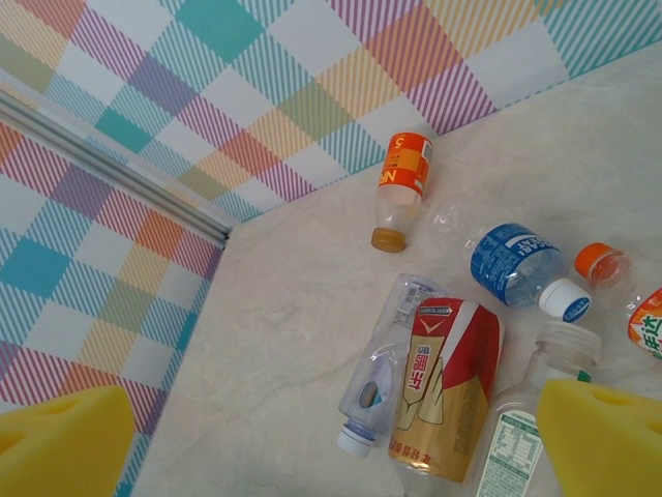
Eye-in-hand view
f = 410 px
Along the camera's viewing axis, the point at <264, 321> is 65.7 cm out.
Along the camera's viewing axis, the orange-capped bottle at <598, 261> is 31.1 cm out.
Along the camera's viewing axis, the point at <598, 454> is 7.3 cm out.
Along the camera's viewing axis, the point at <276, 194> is 81.5 cm out.
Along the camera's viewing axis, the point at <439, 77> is 50.9 cm out.
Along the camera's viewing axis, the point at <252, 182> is 80.2 cm out.
